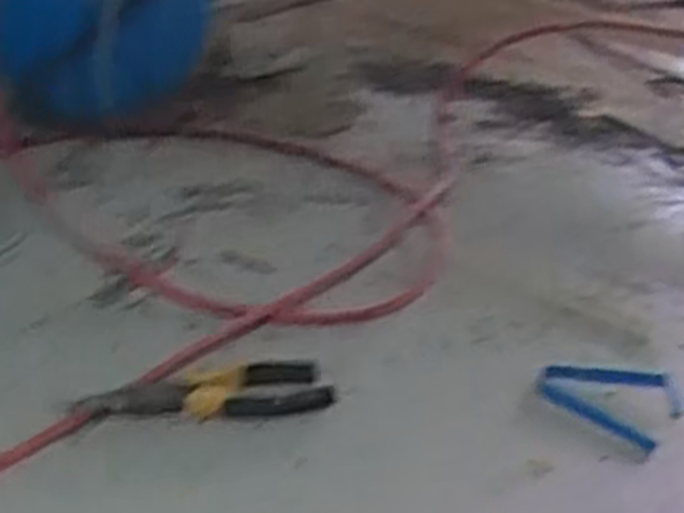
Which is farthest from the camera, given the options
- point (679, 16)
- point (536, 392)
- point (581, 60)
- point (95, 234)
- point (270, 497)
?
point (679, 16)

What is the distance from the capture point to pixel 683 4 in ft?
6.641

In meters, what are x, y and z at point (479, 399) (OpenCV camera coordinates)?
(0.103, 0.108, 0.792)

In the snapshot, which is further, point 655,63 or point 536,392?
point 655,63

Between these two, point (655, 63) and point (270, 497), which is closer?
point (270, 497)

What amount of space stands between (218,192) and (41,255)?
0.724 feet

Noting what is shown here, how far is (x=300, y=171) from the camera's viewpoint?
1139mm

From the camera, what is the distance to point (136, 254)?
0.923 metres

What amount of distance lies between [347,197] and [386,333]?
0.271 meters

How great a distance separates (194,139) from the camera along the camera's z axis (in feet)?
3.857

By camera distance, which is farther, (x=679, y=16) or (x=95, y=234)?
(x=679, y=16)

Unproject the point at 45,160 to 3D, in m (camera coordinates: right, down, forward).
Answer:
(-0.310, -0.101, 1.073)

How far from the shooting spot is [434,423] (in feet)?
2.474

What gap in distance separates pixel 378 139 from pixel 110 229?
425 millimetres

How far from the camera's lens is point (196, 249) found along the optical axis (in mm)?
948

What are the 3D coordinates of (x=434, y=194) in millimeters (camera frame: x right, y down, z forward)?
(96, -65, 1115)

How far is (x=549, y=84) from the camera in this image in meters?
1.514

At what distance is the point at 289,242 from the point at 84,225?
191mm

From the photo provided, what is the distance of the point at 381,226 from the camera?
1.048 metres

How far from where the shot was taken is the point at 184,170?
1.082 metres

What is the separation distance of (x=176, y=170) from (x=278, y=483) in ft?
1.607

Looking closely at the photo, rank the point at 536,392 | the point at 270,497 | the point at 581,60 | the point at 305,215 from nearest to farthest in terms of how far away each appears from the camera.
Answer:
the point at 270,497
the point at 536,392
the point at 305,215
the point at 581,60

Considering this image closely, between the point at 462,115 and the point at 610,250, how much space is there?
0.366m
